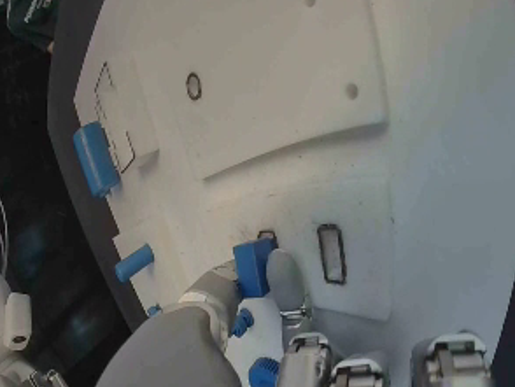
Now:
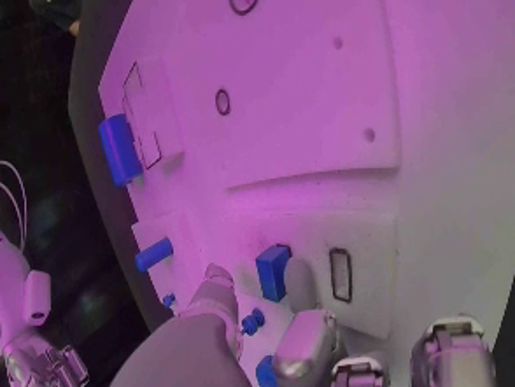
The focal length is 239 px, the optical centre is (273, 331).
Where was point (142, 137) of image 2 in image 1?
[116, 140]
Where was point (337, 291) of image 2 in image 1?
[328, 274]
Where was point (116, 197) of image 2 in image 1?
[95, 208]
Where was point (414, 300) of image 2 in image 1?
[415, 273]
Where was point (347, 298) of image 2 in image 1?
[341, 280]
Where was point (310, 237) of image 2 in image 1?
[296, 216]
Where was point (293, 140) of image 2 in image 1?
[269, 112]
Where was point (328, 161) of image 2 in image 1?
[309, 128]
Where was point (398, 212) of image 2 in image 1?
[390, 175]
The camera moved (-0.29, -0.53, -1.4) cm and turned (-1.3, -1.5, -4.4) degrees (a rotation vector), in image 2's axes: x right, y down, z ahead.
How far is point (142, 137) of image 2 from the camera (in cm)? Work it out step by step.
Match in image 1: (116, 140)
Lens distortion: too large to triangulate
Depth by eye ≈ 15.7 cm
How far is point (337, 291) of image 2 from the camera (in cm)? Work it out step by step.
Match in image 1: (328, 274)
Lens distortion: too large to triangulate
Depth by eye ≈ 12.3 cm
